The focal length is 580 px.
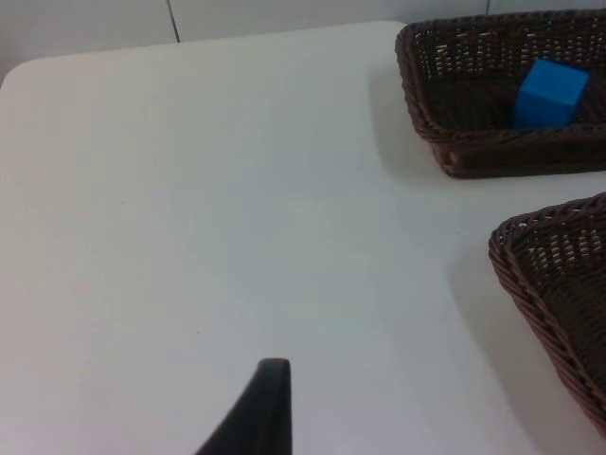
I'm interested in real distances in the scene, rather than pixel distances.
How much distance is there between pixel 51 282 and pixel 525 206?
422mm

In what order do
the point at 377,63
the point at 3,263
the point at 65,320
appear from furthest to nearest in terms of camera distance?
the point at 377,63
the point at 3,263
the point at 65,320

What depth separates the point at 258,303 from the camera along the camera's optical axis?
0.476 meters

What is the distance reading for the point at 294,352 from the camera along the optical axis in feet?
1.461

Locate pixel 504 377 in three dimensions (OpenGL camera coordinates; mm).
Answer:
(142, -101, -422)

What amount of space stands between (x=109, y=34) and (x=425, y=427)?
593 millimetres

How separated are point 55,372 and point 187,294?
4.51 inches

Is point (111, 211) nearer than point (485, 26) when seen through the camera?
Yes

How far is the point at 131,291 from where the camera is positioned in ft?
1.615

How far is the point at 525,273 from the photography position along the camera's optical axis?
448 mm

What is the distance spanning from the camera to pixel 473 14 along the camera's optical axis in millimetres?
751

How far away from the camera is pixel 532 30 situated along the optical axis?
1.974ft

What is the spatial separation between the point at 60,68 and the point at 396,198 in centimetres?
45.5

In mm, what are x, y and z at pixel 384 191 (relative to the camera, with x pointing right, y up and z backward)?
(74, 44, -549)

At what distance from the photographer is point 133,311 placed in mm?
479

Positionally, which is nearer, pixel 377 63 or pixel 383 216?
pixel 383 216

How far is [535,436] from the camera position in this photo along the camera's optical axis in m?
0.394

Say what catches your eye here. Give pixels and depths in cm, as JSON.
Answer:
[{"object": "blue cube", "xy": [549, 93], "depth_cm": 52.1}]
